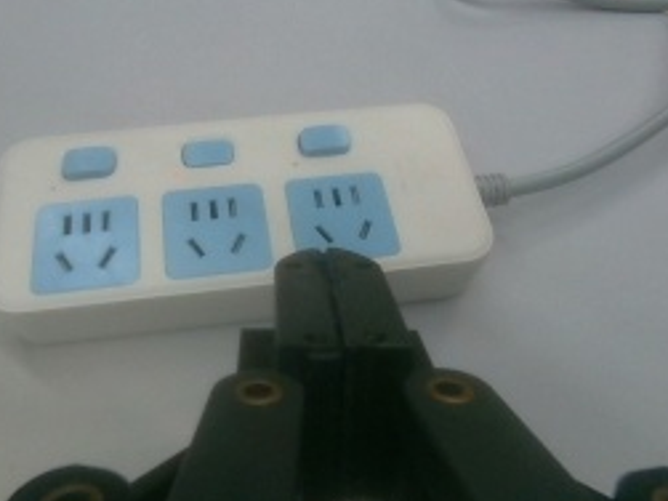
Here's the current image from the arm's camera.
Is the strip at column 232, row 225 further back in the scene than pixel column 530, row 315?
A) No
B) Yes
A
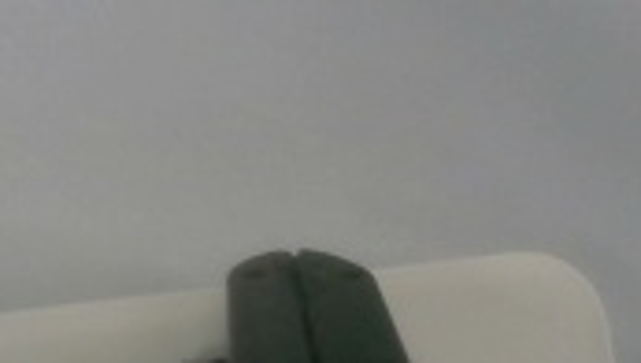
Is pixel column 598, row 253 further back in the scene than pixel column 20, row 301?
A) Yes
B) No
A
